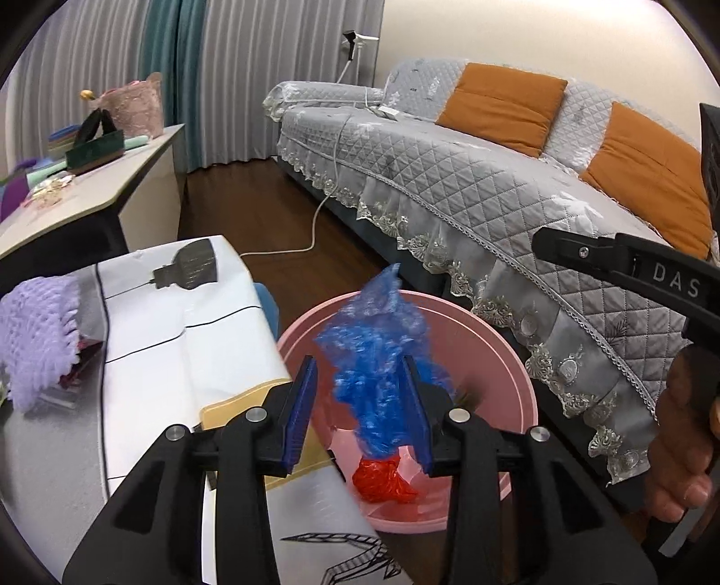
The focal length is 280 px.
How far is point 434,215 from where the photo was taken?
1.785 ft

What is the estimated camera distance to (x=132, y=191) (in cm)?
21.9

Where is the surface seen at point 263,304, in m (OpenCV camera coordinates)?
(-0.132, 0.015, 0.363)

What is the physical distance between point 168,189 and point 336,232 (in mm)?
618

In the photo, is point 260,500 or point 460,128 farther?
point 460,128

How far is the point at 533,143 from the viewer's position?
2.412 feet

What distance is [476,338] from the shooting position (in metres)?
0.293

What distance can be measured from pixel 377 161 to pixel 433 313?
1.651 feet

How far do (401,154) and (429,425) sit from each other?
625mm

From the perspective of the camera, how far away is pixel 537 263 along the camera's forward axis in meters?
0.372

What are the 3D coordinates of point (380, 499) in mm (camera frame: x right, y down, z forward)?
(28, 283, 303)

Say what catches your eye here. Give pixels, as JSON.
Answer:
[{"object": "blue bag", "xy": [383, 351]}]

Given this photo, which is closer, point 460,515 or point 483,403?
point 460,515

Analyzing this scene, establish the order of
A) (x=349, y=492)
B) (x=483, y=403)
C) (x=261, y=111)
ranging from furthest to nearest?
(x=261, y=111) > (x=483, y=403) > (x=349, y=492)

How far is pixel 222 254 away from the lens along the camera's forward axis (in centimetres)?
22.8

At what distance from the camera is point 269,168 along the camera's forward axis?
165.3 cm

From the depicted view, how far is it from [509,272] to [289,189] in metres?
1.206

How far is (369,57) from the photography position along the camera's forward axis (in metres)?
1.596
